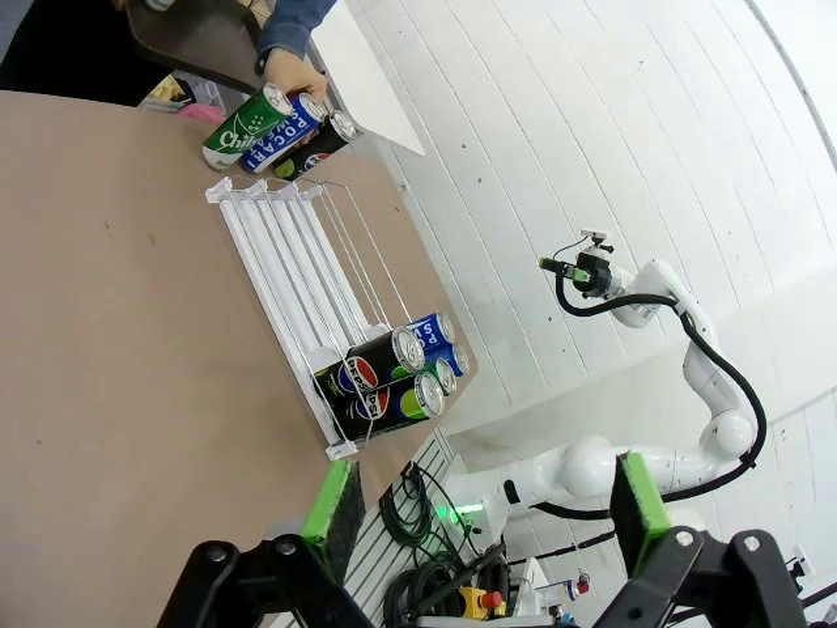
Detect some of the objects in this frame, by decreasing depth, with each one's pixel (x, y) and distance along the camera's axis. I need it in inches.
red emergency stop button: [493, 599]; 34.8 in
black pepsi can: [338, 130]; 26.1 in
white wire rack: [317, 309]; 26.0 in
green soda can: [444, 372]; 24.5 in
black pepsi can: [370, 365]; 21.6 in
green soda can: [404, 403]; 21.4 in
green soda can: [267, 107]; 20.3 in

